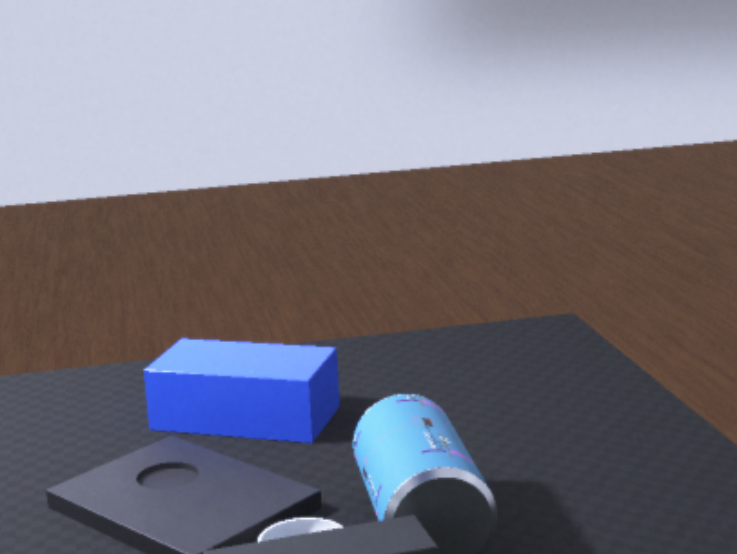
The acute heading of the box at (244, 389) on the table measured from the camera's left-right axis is 15 degrees.
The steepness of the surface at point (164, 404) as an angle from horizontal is 90 degrees.
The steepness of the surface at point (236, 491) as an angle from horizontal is 0 degrees.
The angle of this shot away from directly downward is 73 degrees.
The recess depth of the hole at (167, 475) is 0.5 cm.
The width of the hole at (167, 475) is 4.2 cm.
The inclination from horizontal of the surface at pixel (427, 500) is 90 degrees.
